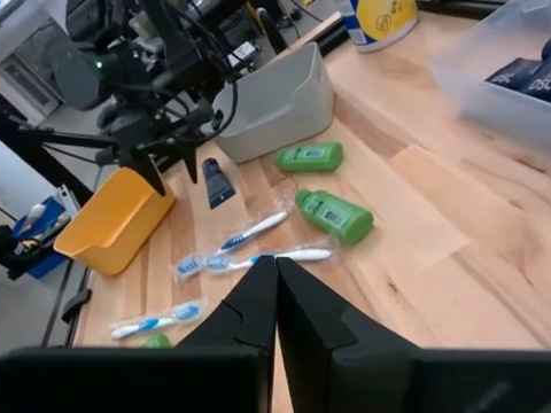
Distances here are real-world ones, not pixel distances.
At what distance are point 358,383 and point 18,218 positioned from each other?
462.8cm

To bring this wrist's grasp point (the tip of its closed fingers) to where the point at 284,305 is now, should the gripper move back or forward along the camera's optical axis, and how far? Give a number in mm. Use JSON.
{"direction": "back", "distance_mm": 23}

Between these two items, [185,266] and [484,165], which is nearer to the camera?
[484,165]

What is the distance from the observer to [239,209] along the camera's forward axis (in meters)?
0.524

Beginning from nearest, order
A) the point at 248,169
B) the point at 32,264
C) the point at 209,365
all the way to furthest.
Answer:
the point at 209,365, the point at 248,169, the point at 32,264

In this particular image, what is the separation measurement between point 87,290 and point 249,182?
32.2 cm

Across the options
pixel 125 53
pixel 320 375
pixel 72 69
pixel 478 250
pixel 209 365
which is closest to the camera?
pixel 209 365

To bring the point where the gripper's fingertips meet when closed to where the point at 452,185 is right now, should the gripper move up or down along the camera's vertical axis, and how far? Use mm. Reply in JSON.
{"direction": "up", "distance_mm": 39}

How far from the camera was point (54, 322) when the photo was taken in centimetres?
232.2

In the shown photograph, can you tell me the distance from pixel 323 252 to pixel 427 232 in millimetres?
97

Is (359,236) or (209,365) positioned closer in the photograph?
(209,365)

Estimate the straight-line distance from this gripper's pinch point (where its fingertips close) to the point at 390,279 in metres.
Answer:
0.244

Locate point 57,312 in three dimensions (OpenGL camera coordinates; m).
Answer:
(-1.478, -0.722, -2.389)

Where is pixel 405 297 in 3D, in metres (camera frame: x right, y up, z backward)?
(0.104, -0.074, -0.310)

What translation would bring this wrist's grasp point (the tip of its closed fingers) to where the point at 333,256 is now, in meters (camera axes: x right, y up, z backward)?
(0.056, -0.031, -0.268)

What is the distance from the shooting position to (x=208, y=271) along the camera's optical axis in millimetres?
463

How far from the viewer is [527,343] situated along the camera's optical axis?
248 millimetres

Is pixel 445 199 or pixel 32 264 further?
pixel 32 264

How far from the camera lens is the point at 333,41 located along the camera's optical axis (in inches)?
28.63

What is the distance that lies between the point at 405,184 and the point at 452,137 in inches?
2.86

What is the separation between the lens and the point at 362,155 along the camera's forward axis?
1.516ft

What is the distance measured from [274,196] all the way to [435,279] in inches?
9.47

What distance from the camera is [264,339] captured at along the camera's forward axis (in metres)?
0.061

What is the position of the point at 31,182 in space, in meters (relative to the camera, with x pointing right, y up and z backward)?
(-2.583, 0.250, -3.704)

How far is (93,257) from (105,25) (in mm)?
325

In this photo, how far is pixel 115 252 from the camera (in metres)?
0.550

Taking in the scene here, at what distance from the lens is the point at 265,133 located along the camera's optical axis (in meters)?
0.558
